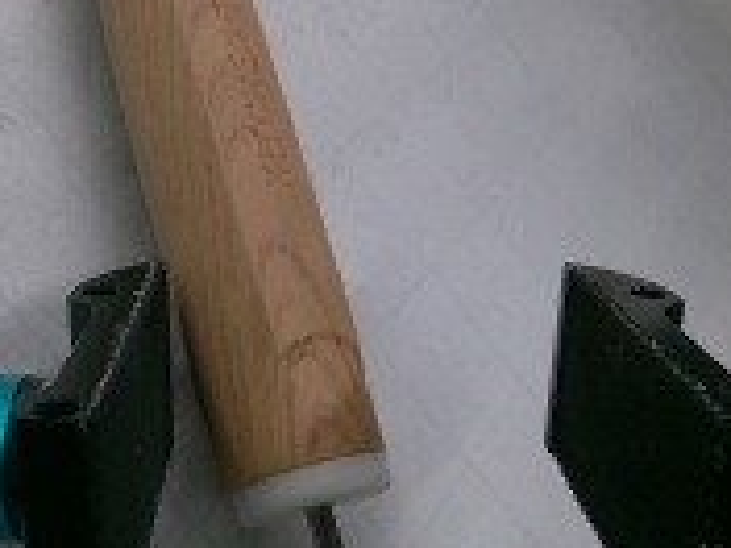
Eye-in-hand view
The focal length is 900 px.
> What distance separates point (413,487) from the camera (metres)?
Close to 0.130 metres.
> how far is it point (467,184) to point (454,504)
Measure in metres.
approx 0.058 metres
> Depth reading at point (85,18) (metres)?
It's about 0.125 metres away.
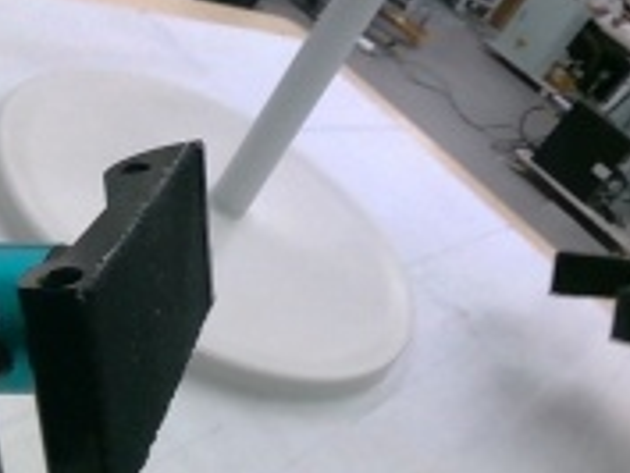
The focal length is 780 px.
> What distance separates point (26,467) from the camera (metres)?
Close to 0.223 metres.
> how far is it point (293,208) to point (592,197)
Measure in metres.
approx 2.931 metres
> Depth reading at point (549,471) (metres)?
It's about 0.365 metres away.
